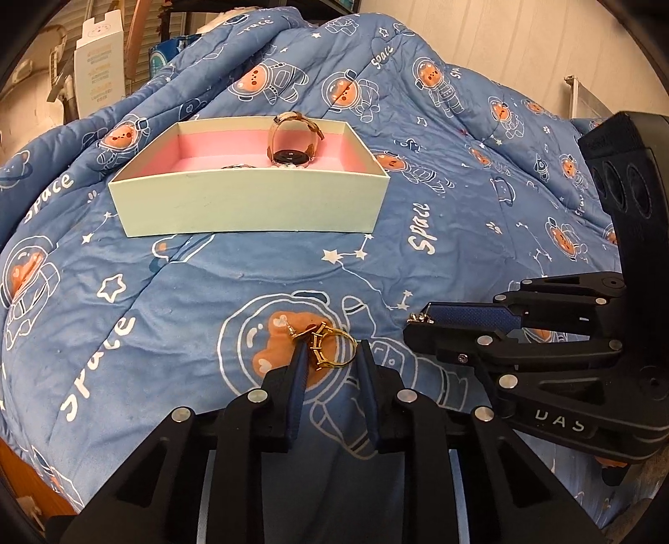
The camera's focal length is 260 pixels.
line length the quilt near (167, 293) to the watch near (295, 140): 22 cm
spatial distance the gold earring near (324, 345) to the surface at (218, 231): 11 cm
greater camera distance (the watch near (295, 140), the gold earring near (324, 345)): the watch
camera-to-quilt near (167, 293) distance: 13 cm
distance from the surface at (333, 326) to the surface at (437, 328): 5 cm
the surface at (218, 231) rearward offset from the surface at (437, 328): 5 cm
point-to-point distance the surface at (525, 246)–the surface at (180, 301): 34 cm
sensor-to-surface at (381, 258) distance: 17 cm
